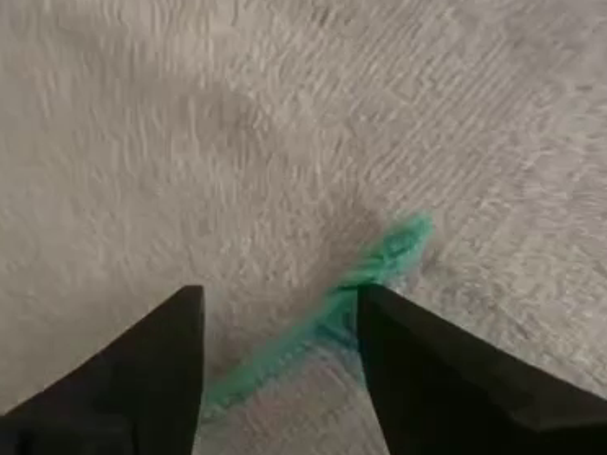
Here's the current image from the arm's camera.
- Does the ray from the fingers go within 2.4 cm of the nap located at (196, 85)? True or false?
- false
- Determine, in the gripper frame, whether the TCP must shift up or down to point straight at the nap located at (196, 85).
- up
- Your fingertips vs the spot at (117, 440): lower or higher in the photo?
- higher
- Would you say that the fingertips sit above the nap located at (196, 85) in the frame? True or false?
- false
